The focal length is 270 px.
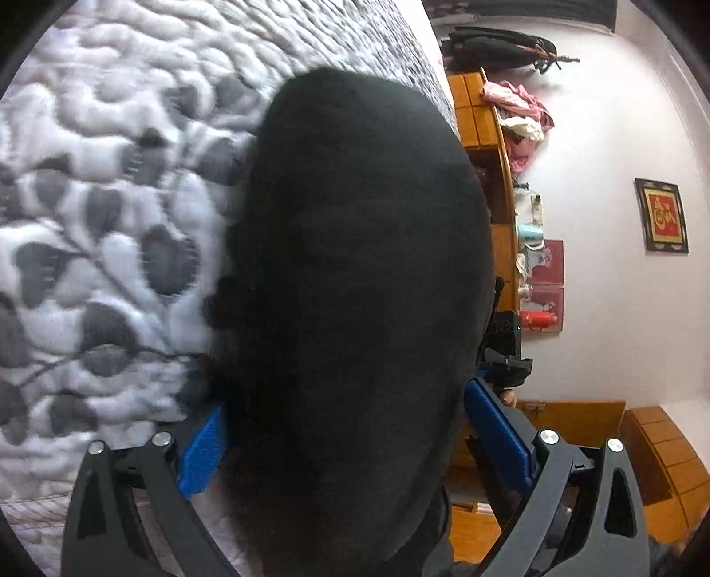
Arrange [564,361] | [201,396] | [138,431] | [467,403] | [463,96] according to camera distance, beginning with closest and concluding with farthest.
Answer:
[138,431], [201,396], [467,403], [463,96], [564,361]

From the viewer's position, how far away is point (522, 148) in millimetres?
1653

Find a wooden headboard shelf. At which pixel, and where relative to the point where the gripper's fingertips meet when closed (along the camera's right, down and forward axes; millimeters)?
(488,147), offset (981, -1165, 1454)

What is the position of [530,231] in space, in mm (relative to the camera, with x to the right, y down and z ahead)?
(1299, -517, 1661)

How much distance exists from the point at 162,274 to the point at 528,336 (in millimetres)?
2717

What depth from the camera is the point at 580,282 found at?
72.04 inches

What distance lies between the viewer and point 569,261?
1852mm

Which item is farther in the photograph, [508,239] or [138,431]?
[508,239]

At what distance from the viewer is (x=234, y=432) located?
3.79 inches

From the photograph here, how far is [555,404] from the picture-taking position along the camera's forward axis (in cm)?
208.0

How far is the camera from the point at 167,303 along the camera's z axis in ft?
0.242

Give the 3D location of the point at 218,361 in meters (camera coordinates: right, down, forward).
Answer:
(-0.052, 0.023, 0.094)

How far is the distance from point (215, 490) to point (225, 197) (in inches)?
5.03

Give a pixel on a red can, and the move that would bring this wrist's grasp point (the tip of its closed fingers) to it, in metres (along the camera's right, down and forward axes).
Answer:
(537, 320), offset (1.585, 0.122, 1.849)

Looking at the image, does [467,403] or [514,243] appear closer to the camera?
[467,403]

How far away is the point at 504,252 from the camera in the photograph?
5.480ft

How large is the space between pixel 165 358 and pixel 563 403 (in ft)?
10.189

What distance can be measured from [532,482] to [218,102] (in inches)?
6.70

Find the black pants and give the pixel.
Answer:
(355, 289)

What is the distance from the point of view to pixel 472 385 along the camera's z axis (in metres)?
0.107
